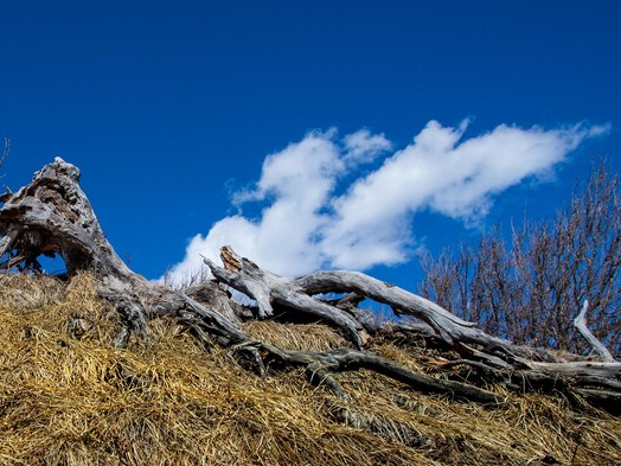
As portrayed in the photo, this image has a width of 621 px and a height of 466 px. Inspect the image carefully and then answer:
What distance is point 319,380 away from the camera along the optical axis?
16.0ft

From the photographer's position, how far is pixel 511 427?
15.2 feet

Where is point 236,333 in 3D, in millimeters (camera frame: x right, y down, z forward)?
(-680, 926, 5432)

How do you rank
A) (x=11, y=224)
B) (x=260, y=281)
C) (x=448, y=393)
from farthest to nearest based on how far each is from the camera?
(x=11, y=224), (x=260, y=281), (x=448, y=393)

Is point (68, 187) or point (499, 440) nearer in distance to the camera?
point (499, 440)

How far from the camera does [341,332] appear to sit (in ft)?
20.9

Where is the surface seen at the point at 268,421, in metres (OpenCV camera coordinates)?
(-0.27, 1.21, 3.81)

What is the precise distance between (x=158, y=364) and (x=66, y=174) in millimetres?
5008

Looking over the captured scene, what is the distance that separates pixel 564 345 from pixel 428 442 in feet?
27.0

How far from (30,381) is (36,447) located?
2.95 feet

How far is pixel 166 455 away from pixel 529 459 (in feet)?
7.56

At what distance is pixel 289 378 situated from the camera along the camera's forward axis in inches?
192

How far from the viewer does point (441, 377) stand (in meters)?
5.58

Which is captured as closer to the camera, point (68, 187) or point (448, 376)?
point (448, 376)

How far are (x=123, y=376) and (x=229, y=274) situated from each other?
2.77 m

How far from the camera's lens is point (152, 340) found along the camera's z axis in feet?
17.1

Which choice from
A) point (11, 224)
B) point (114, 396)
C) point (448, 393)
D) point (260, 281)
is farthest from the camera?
point (11, 224)

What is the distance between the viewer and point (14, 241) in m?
8.28

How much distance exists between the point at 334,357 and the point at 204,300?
243cm

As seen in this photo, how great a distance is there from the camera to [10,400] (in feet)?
12.5

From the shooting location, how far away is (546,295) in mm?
11518

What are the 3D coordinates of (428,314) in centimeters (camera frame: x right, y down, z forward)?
(128, 89, 644)

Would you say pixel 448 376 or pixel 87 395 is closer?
pixel 87 395
